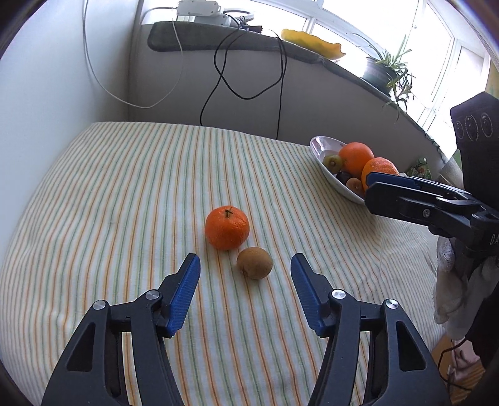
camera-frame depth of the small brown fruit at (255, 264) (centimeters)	14
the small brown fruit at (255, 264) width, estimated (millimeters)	27
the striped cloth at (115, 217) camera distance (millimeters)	147
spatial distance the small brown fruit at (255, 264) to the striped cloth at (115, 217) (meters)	0.13
